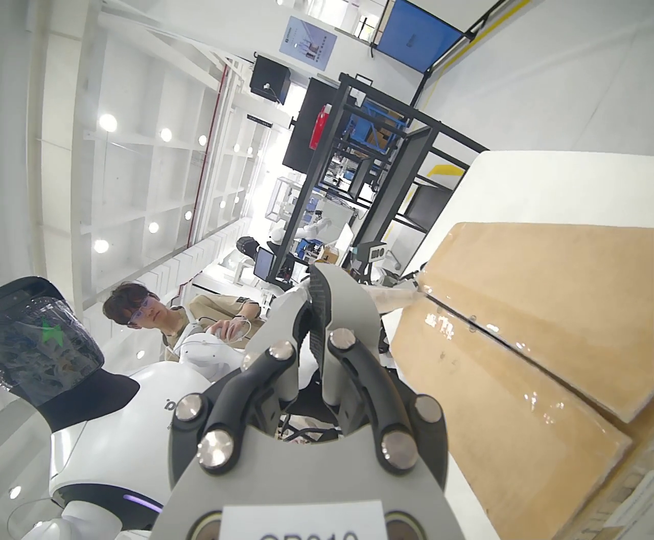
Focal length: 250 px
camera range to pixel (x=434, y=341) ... 317 millimeters
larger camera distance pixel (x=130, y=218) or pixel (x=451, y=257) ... pixel (x=130, y=218)
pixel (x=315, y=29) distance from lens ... 2994 millimeters
